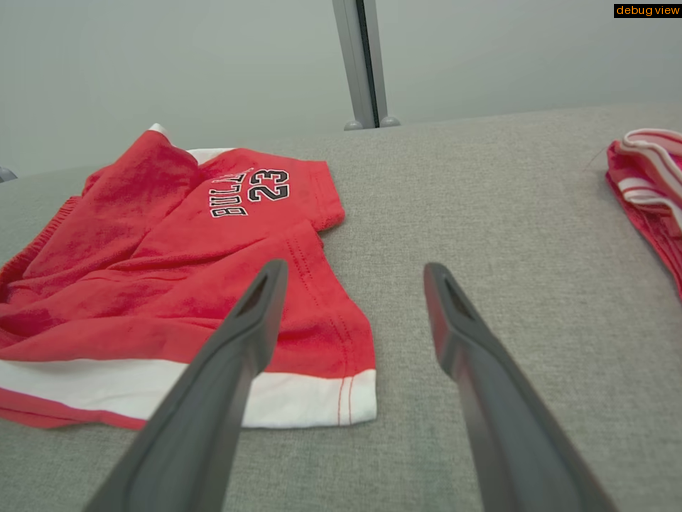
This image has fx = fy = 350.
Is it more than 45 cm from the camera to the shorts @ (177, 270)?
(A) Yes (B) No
(B)
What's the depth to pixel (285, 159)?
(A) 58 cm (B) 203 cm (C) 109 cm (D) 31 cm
(D)
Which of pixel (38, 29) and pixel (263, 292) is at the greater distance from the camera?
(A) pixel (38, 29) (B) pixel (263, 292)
(A)
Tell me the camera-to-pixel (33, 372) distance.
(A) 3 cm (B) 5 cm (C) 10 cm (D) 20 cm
(D)
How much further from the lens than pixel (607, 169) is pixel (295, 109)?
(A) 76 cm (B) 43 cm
(B)
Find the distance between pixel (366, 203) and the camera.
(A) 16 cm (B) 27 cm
(B)
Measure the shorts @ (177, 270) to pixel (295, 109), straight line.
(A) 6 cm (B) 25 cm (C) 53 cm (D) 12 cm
(C)
